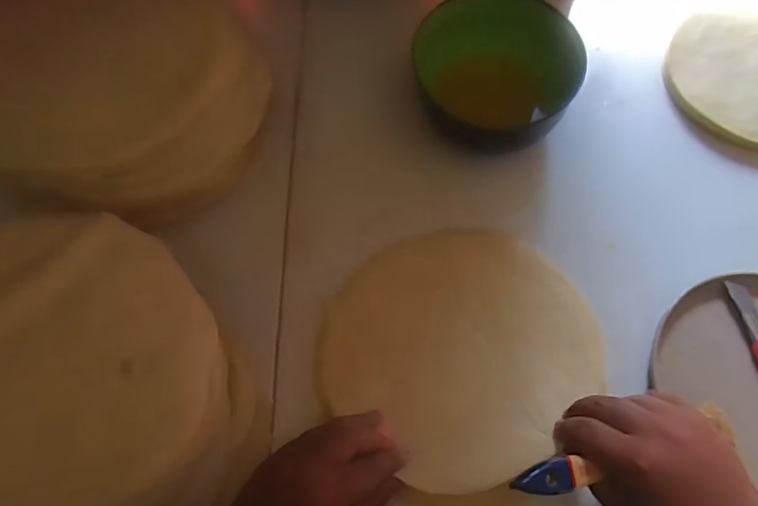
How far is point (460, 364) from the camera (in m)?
0.436
